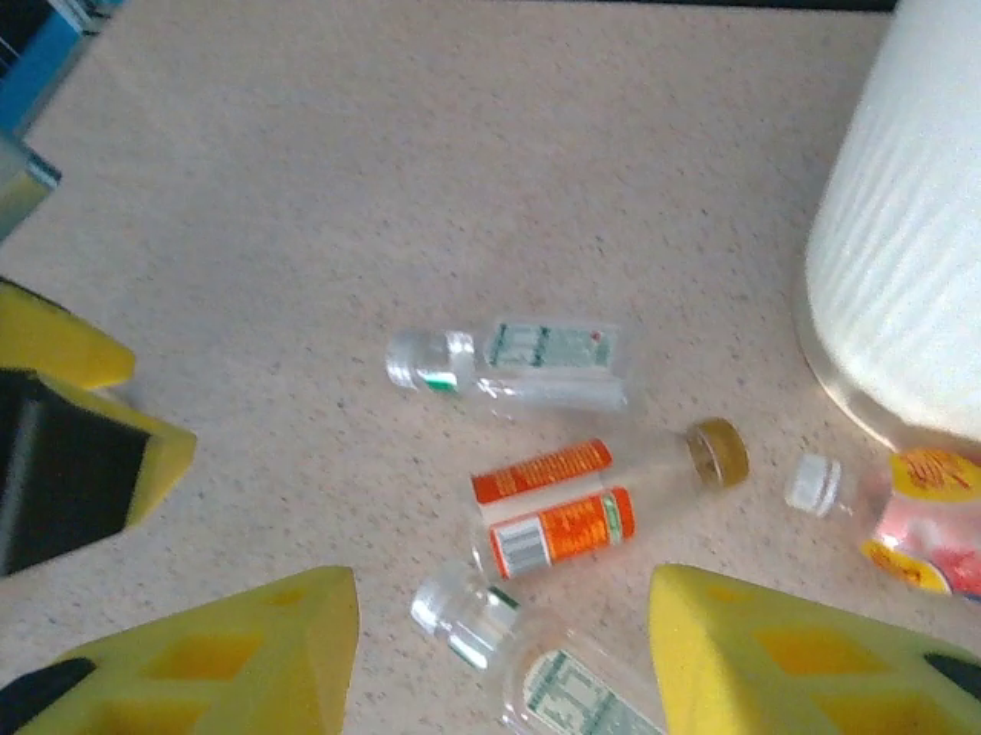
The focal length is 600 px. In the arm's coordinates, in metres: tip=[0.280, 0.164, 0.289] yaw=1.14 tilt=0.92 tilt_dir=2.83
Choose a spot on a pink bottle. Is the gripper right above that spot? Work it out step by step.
Pink bottle: at (911, 509)
Where the gripper would land: (577, 643)
Offset right in the image ~ 0.161 m
Offset up in the image ~ 0.054 m
Image right, in the arm's axes = (cos(yaw), sin(yaw)) = (cos(1.14), sin(1.14)) = (0.418, 0.909)
Image up, in the arm's axes = (-sin(yaw), cos(yaw)) = (-0.909, 0.418)
Move = offset right * image right + offset up * image up = 0.161 * (0.418, 0.909) + 0.054 * (-0.909, 0.418) = (0.018, 0.169) m
Target = tip + move = (0.280, 0.164) + (0.018, 0.169) = (0.298, 0.333) m
Distance to move = sqrt(0.018**2 + 0.169**2) = 0.170 m
Lined up (within 0.02 m)? 0.170 >= 0.02, so no
